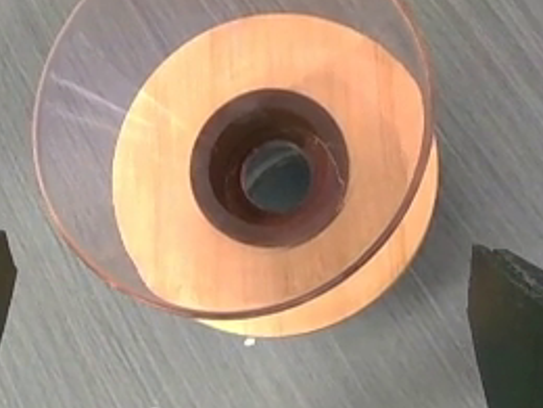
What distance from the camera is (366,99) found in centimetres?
29.2

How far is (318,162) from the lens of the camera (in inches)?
12.08

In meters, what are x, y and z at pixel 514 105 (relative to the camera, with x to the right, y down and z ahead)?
(0.126, -0.051, 0.425)

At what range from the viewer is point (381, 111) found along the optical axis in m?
0.29

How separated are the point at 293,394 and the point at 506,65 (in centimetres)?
20.3

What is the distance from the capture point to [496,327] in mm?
135

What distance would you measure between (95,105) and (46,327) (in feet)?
0.70

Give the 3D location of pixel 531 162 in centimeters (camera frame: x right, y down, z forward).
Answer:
(13.2, -2.2, 41.8)

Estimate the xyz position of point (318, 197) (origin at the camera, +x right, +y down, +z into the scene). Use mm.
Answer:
(17, -3, 304)

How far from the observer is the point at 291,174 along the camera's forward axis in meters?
0.32

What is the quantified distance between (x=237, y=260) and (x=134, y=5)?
9.5 centimetres

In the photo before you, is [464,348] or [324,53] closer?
[324,53]

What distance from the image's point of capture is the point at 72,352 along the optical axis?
1.467ft

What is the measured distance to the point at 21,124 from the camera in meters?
0.48

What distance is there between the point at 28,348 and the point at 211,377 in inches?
4.18

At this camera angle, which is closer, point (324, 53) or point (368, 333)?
point (324, 53)

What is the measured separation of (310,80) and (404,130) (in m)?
0.04

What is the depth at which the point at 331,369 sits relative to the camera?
420mm

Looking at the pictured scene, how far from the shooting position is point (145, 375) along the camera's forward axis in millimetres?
437
